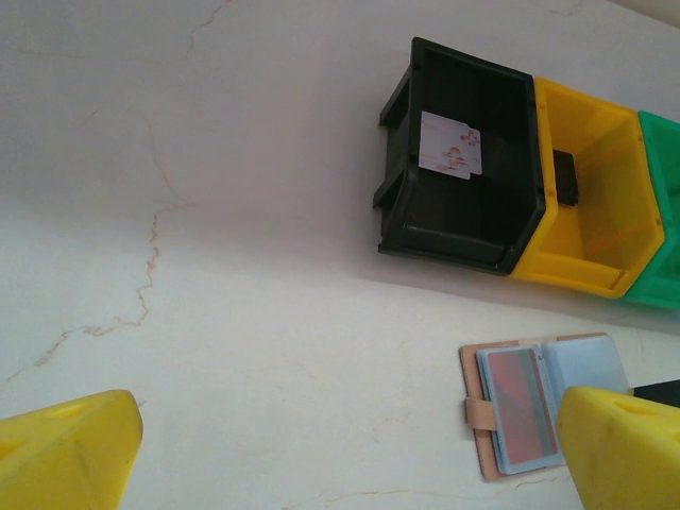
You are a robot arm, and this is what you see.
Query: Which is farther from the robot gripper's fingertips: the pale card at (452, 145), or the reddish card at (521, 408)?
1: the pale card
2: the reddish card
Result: 1
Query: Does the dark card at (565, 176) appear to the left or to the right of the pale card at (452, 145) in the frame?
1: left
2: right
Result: 2
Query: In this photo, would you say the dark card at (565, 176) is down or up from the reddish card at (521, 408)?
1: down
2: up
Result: 2
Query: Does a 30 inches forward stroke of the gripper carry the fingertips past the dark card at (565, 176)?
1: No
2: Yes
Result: 2
